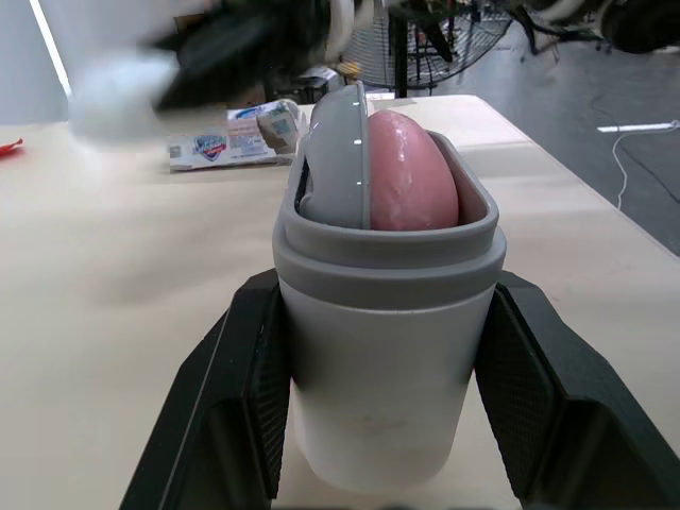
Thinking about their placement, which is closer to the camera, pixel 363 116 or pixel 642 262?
pixel 363 116

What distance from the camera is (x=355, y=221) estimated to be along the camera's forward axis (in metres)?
0.070

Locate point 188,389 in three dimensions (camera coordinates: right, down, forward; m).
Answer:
(-0.023, 0.020, 0.061)

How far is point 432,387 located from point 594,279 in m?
0.162

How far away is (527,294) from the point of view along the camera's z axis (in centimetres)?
7.6

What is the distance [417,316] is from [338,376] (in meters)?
0.020

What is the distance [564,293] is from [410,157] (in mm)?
152

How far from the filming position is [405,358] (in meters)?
0.072

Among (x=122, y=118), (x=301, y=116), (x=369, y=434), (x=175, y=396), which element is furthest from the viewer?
(x=301, y=116)

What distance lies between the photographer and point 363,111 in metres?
0.078

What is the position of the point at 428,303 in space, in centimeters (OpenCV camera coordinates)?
(1.4, 0.8, 6.6)

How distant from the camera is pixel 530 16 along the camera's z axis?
11.47 inches

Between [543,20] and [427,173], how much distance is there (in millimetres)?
294

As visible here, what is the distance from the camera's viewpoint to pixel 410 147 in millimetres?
77

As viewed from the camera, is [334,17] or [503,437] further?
[334,17]

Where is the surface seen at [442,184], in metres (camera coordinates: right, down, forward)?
(0.019, -0.013, 0.077)

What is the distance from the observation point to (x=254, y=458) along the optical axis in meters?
0.064

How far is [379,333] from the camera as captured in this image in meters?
0.068

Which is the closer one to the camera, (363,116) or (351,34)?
(363,116)

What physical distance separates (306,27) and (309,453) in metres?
0.171

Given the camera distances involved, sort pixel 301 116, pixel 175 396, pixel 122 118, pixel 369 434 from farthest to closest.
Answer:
pixel 301 116 > pixel 122 118 > pixel 369 434 > pixel 175 396

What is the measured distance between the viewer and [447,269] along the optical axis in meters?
0.065

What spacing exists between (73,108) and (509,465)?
18.8cm
